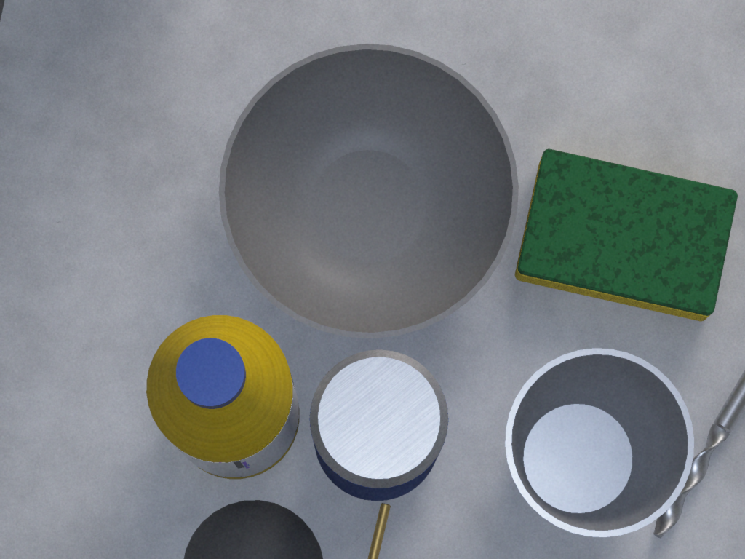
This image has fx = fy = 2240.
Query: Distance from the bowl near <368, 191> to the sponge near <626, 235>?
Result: It comes to 14.0 cm.
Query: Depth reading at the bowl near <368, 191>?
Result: It's about 119.7 cm away.
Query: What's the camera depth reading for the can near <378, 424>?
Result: 106.0 cm, roughly.
